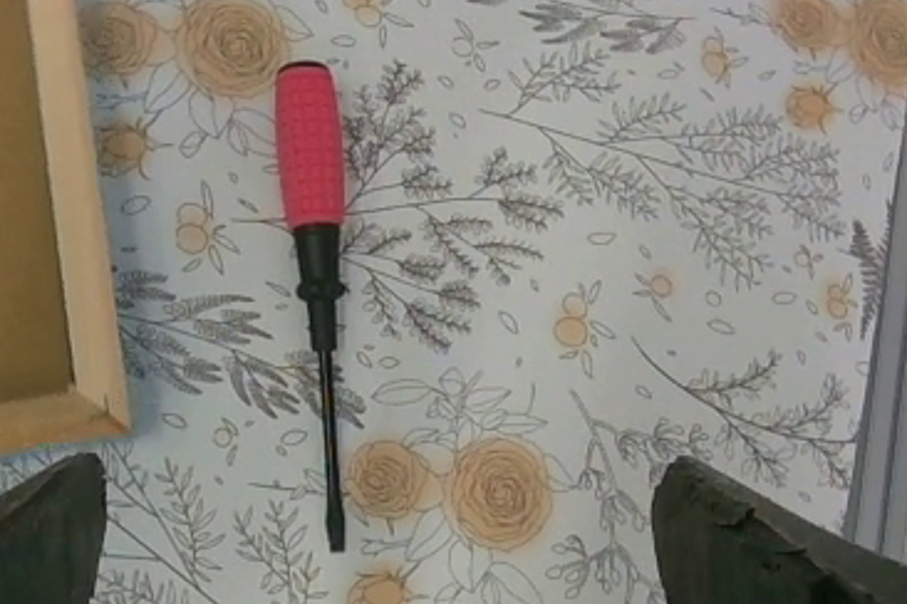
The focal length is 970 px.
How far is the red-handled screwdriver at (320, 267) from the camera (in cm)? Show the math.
Physical span ≈ 16.2 cm
Endpoints: (303, 62), (344, 550)
Apparent span = √((344 − 303)² + (550 − 62)²) = 490 px
Distance from the camera = focal length × physical span / apparent span = 970 × 16.2 / 490 = 32.1 cm
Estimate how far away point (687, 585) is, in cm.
13.6
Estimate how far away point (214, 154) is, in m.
0.332
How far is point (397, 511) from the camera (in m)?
0.329
